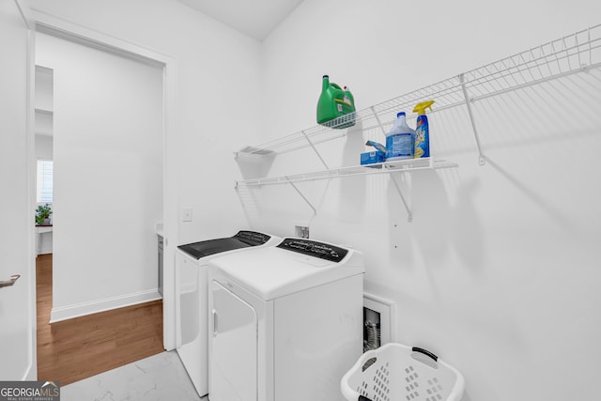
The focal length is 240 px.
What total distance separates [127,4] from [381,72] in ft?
6.52

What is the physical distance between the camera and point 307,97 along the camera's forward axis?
198 cm

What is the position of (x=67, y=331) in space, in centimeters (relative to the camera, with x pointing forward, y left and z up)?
(240, 235, -132)

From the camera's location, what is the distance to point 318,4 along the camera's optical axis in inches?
74.1

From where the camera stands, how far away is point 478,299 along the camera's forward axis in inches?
42.0

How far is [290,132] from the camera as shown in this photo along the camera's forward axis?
83.9 inches

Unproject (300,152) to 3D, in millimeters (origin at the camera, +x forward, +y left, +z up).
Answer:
(2049, -4, 412)

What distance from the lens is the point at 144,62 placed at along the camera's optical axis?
1985 millimetres

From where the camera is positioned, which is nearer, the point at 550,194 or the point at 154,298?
the point at 550,194

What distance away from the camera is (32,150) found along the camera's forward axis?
1.38m

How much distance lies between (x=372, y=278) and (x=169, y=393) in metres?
1.60

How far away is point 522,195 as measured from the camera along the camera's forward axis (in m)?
0.96

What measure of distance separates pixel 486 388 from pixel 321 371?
0.73 metres

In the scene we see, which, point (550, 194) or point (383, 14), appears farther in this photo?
point (383, 14)

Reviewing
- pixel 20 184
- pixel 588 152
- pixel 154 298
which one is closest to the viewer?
pixel 588 152

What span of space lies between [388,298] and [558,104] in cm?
116

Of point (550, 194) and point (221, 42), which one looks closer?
point (550, 194)

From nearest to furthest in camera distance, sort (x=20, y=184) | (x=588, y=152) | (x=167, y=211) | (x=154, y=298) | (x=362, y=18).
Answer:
(x=588, y=152) < (x=20, y=184) < (x=362, y=18) < (x=167, y=211) < (x=154, y=298)

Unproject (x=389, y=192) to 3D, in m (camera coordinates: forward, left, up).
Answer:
(1.40, -0.52, 0.04)

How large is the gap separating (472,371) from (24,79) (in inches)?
106

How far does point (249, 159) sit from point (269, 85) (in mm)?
769

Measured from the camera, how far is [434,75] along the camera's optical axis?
3.99 ft

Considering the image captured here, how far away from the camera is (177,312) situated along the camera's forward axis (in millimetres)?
2064
